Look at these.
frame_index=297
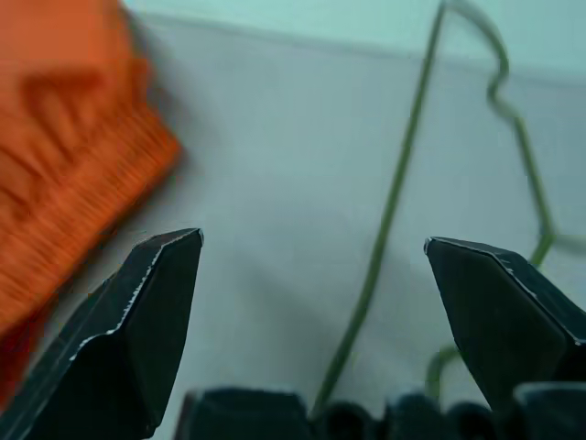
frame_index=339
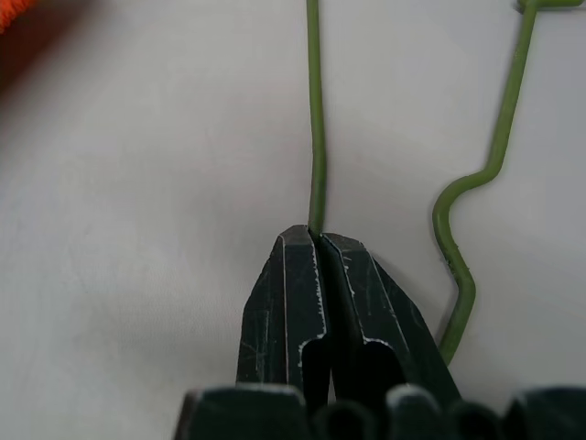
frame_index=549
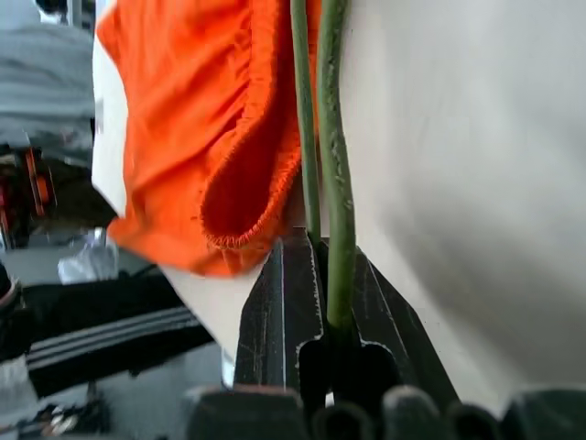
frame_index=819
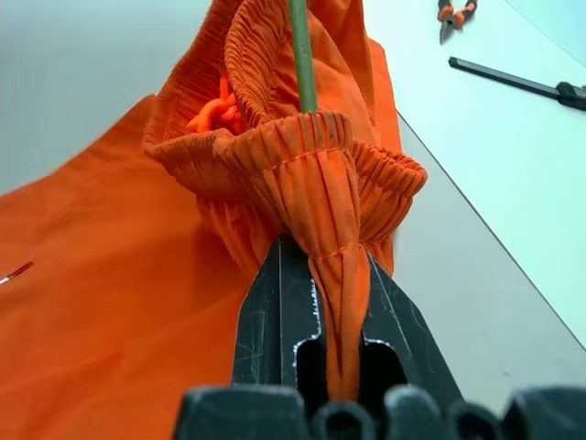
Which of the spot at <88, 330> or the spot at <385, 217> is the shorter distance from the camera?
The spot at <385, 217>.
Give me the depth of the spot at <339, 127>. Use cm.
Around 7.7 centimeters.
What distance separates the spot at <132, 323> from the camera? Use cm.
Approximately 20.3 centimeters.
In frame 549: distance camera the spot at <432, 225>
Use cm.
About 11.1 centimeters from the camera.
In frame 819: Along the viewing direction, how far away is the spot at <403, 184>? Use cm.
That's 10.5 centimeters.
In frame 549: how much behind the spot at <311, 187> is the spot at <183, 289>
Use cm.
I'd say 19.8 centimeters.
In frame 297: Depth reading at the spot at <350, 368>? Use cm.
Its depth is about 13.6 centimeters.
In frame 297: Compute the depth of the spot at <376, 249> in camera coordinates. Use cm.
Looks like 16.0 centimeters.
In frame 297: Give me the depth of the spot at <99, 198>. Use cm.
It's roughly 14.5 centimeters from the lens.
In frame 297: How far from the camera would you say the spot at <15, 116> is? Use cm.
About 14.6 centimeters from the camera.
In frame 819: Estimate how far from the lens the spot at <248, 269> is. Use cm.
The spot at <248, 269> sits about 11.9 centimeters away.
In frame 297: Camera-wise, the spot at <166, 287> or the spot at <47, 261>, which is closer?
the spot at <166, 287>
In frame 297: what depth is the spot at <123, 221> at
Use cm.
The camera is 16.1 centimeters from the spot at <123, 221>.
